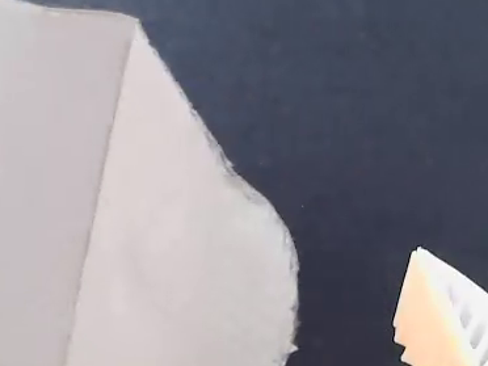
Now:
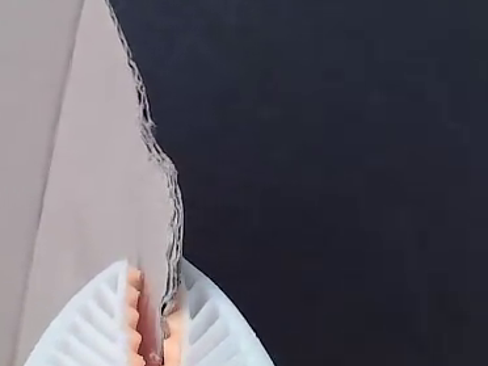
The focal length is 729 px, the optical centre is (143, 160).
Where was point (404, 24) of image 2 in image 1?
[397, 77]
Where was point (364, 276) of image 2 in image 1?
[373, 306]
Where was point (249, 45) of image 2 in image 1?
[258, 104]
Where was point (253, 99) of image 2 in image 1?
[264, 153]
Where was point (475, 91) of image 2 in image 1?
[465, 133]
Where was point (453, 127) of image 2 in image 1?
[446, 168]
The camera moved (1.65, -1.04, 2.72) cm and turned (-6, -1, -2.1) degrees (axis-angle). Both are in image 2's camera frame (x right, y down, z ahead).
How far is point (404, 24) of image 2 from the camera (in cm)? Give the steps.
Same point in image 1: (397, 77)
Lens distortion: too large to triangulate
Depth: about 32.0 cm
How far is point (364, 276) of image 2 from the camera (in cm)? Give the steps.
Same point in image 1: (373, 306)
Lens distortion: too large to triangulate
Depth: about 28.5 cm
